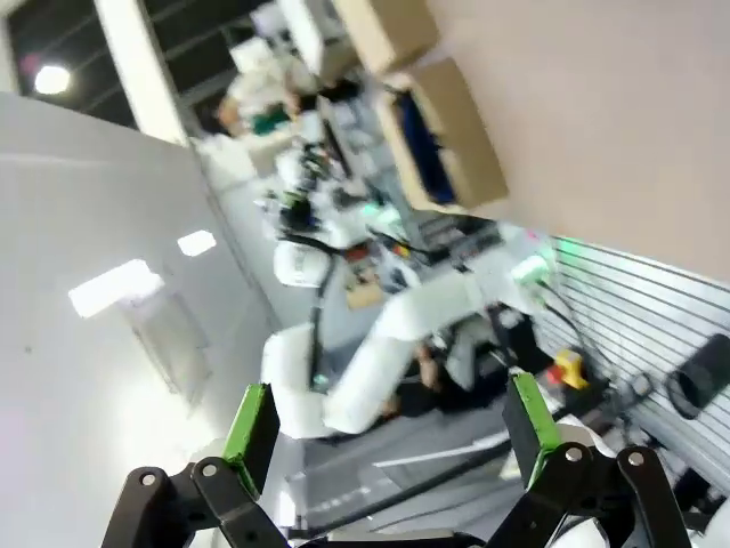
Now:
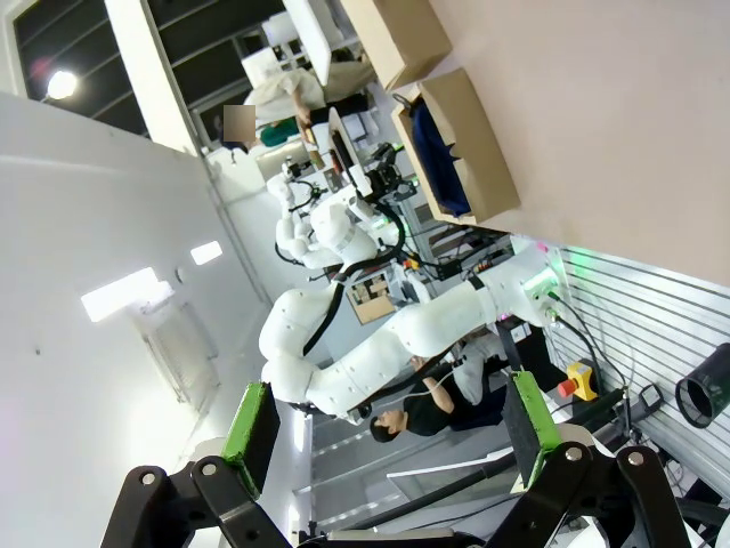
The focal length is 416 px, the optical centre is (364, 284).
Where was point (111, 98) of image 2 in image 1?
[101, 92]
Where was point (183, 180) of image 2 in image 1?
[172, 171]
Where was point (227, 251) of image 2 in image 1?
[218, 241]
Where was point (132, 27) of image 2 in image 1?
[121, 19]
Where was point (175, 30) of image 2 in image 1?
[167, 21]
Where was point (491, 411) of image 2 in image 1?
[481, 396]
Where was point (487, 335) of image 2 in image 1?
[478, 320]
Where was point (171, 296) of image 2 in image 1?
[162, 288]
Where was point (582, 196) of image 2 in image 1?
[569, 186]
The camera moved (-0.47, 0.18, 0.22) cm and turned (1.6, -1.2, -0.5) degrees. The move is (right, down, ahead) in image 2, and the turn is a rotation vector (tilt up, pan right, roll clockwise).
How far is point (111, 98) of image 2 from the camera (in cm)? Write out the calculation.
In image 1: (101, 92)
Lens distortion: too large to triangulate
Depth ~ 496.5 cm
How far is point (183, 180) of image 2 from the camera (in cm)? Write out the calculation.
In image 1: (172, 171)
Lens distortion: too large to triangulate
Depth ~ 478.9 cm
